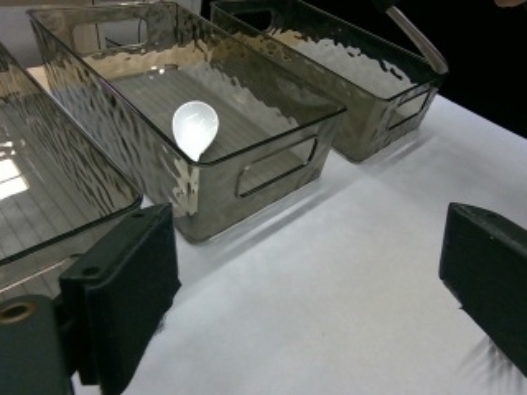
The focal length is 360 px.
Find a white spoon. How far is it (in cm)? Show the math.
Pixel: (195, 119)
Opposite edges: (174, 113), (212, 140)
Apparent span = √((212 - 174)² + (140 - 113)²) = 47 px
Physical span ≈ 4.5 cm
Depth = focal length · physical span / apparent span = 360 · 4.5 / 47 = 34.5 cm
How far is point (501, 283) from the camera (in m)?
0.077
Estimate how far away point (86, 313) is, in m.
0.062
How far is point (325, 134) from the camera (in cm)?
29.3
